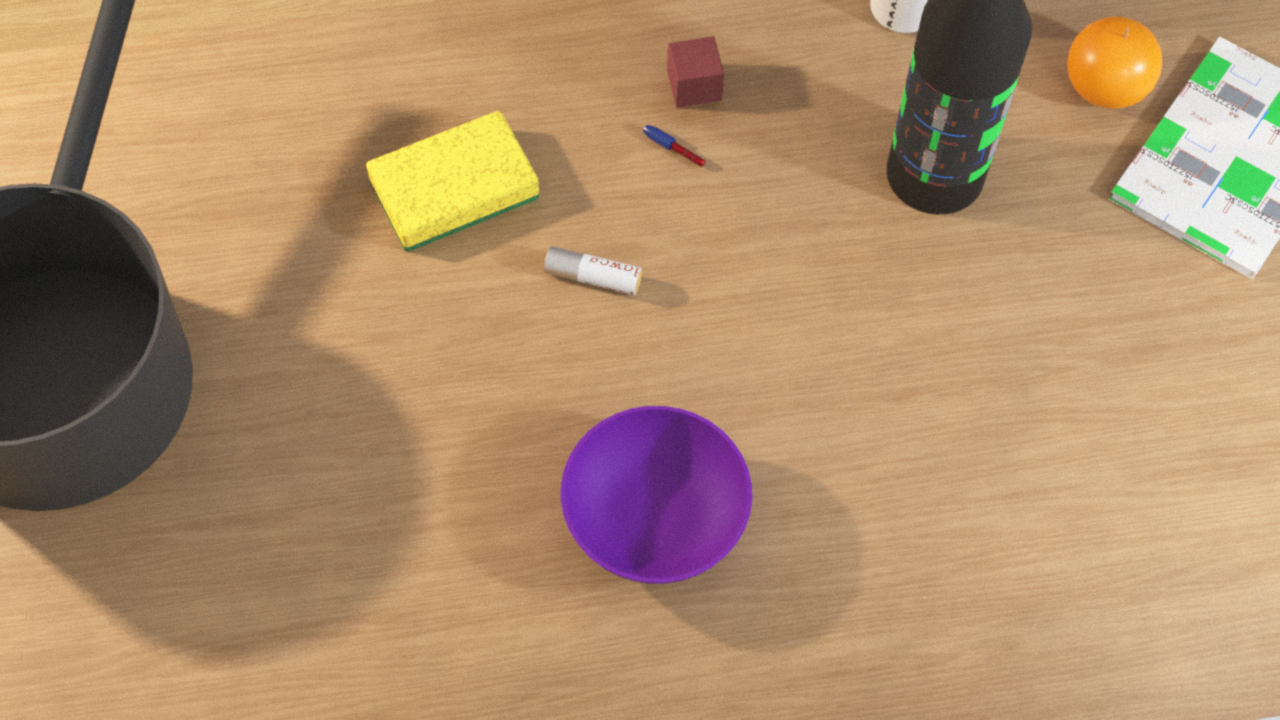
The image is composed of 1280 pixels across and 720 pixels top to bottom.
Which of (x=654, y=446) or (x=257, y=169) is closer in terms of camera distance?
(x=654, y=446)

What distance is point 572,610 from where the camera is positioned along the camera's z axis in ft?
4.255

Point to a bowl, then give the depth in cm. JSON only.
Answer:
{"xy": [656, 494], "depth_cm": 133.3}

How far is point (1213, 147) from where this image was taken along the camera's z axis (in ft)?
4.803

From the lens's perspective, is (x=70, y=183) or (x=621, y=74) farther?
(x=621, y=74)

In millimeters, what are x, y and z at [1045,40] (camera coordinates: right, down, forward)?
(325, -256, 1522)

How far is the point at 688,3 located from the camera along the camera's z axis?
153.4 centimetres

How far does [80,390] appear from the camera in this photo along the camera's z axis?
136.4 cm

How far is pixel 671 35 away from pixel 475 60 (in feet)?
0.517

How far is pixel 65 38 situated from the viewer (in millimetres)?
2267

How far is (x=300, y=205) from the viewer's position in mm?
1442

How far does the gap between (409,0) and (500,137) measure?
91.5 cm

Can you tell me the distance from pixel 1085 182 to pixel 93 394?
0.758 meters

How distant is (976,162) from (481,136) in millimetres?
371

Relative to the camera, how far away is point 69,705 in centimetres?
126.2

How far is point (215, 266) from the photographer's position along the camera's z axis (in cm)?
141.7

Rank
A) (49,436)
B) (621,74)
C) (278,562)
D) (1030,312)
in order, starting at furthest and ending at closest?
(621,74), (1030,312), (278,562), (49,436)

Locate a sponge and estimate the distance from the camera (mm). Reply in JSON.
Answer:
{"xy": [453, 181], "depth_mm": 1423}

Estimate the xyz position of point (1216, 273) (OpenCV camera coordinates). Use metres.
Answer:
(0.432, -0.065, 1.425)
